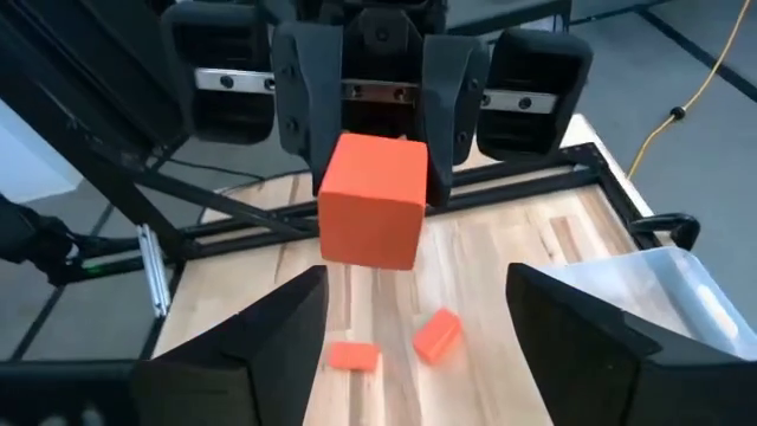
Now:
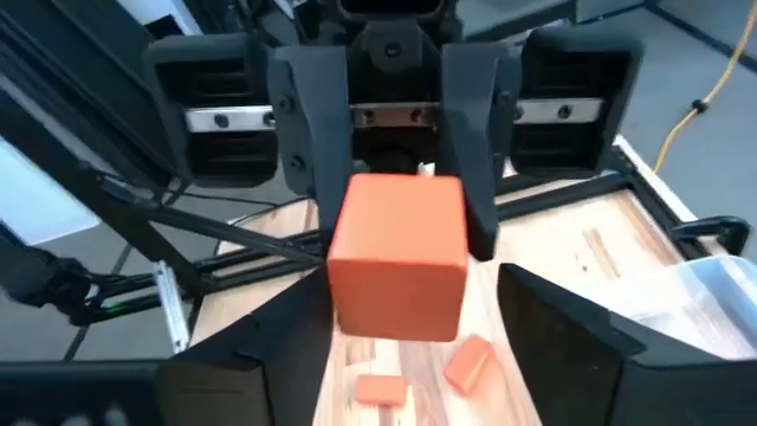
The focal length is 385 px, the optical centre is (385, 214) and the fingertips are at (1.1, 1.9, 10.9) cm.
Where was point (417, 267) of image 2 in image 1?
[386, 202]
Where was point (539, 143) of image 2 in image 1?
[503, 130]
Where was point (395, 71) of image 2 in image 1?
[383, 53]
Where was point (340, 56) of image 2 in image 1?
[337, 34]
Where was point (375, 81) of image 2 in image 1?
[366, 60]
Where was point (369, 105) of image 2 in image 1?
[358, 81]
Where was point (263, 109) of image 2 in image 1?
[264, 75]
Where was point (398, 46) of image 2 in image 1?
[386, 32]
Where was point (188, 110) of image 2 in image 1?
[197, 69]
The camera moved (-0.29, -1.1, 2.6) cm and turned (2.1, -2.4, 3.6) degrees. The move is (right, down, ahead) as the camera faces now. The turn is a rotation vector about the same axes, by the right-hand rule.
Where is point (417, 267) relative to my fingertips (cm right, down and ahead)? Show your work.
In image 1: (386, 202)
Lens distortion: small
With the camera's turn undone = (386, 202) rotated by (-2.1, 2.4, -3.6) degrees = (402, 216)
Shift in y = 216 - 267 = -51 px
Pixels from centre = 216 - 214 = 2 px
Depth = (focal length · move down - pixels from centre · move ahead) / shift = (385 · (-1.1) - 2 · 2.6) / (-51) = (-423.5 - 5.2) / (-51) = -428.7 / (-51) = 8.4 cm
Right of the camera = (x - centre x) · depth / focal length = (417 - 385) · 8.4 / 385 = 0.7 cm
Down from the camera = (y - centre y) · depth / focal length = (267 - 214) · 8.4 / 385 = 1.2 cm
From the fingertips = (right, down, depth) - fingertips = (0.7, 1.2, 8.4) - (1.1, 1.9, 10.9) = (-0.4, -0.7, -2.5) cm
Is that point where the fingertips would close? maybe
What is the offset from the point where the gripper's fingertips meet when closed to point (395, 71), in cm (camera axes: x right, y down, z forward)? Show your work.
In image 1: (383, 53)
Lens distortion: small
With the camera's turn undone = (383, 53) rotated by (-2.1, 2.4, -3.6) degrees = (390, 69)
Shift in x = 390 - 395 = -5 px, too small to triangulate
Estimated depth ≈ 15.9 cm
Right of the camera = (x - centre x) · depth / focal length = (395 - 385) · 15.9 / 385 = 0.4 cm
Down from the camera = (y - centre y) · depth / focal length = (71 - 214) · 15.9 / 385 = -5.9 cm
From the fingertips = (right, down, depth) - fingertips = (0.4, -5.9, 15.9) - (1.1, 1.9, 10.9) = (-0.7, -7.8, 5.0) cm
Is that point where the fingertips would close? no
